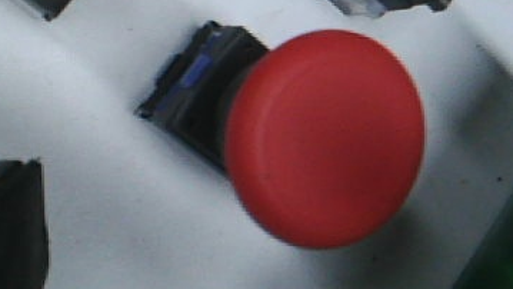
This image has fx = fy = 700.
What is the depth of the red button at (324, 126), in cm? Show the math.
Actual size ≈ 3.8 cm
Opposite edges: (324, 30), (324, 246)
Size in the image = 246 - 30 = 216 px
Depth = focal length × actual size / size in the image = 700 × 3.8 / 216 = 12.3 cm
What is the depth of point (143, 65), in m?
0.188
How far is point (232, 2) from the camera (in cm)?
19.8
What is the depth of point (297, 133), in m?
0.122
